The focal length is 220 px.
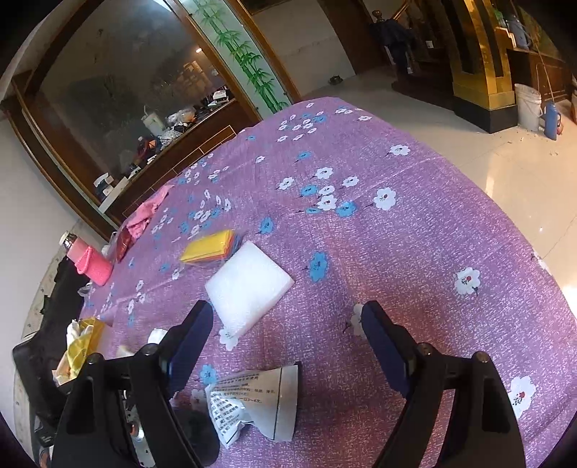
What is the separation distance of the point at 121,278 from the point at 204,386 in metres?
0.399

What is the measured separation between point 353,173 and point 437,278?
15.1 centimetres

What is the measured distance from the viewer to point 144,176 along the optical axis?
1.073 meters

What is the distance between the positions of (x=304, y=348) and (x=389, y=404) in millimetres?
71

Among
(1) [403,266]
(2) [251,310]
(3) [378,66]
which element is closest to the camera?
(1) [403,266]

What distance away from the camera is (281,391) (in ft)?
0.374

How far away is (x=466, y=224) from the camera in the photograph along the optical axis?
0.126m

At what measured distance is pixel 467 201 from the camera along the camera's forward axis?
13.4cm

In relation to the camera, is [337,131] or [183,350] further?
[337,131]

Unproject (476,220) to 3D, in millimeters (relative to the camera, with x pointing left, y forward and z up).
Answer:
(-142, 122, 17)

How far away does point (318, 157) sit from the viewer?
0.294 meters

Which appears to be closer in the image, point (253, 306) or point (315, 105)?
point (253, 306)

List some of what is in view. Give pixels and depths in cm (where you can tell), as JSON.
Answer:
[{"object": "shiny tiled floor", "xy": [469, 144]}, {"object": "yellow pack", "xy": [209, 245], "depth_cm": 24.4}, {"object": "white foam block", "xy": [249, 284], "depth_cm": 18.4}, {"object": "crumpled leaflet", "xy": [252, 403], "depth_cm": 10.8}]

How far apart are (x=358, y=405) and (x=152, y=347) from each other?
0.370 ft

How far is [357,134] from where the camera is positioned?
0.282m

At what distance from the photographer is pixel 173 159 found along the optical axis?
104.6 centimetres

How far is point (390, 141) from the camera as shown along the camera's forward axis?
0.231 meters

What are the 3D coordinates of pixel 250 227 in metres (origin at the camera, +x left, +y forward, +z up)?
(0.044, 0.262, 0.019)
